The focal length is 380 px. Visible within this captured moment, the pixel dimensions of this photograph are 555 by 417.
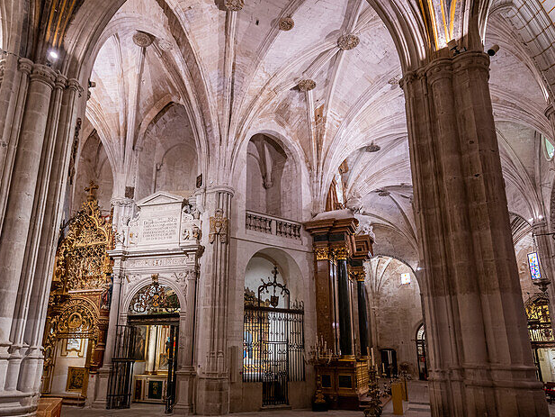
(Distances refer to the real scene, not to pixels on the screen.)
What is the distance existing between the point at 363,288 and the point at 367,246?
185 centimetres

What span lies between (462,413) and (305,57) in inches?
434

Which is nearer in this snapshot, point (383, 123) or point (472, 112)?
point (472, 112)

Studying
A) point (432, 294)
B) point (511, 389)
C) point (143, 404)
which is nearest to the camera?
point (511, 389)

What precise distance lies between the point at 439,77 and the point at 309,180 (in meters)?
9.55

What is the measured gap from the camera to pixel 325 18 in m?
11.8

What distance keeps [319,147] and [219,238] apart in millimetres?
5709

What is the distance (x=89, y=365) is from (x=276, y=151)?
406 inches

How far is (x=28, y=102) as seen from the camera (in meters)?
4.94

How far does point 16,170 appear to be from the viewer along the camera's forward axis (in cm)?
454

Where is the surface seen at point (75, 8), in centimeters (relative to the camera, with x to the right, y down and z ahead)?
(-311, -300, 591)

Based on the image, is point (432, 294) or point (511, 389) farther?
point (432, 294)

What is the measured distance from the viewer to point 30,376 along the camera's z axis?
402cm

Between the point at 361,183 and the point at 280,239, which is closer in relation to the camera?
the point at 280,239

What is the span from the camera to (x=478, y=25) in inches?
226

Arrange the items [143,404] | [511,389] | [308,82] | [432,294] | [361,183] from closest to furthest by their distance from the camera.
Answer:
[511,389] → [432,294] → [143,404] → [308,82] → [361,183]

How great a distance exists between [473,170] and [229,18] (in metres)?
8.88

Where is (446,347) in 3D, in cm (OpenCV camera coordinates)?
(188, 158, 431)

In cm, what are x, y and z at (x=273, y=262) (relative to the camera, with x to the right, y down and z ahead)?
(-20, 210, 1412)

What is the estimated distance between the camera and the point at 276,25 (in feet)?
38.3

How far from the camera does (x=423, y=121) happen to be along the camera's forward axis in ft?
17.6

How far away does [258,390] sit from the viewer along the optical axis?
10.8m

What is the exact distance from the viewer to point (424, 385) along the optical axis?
70.8 feet
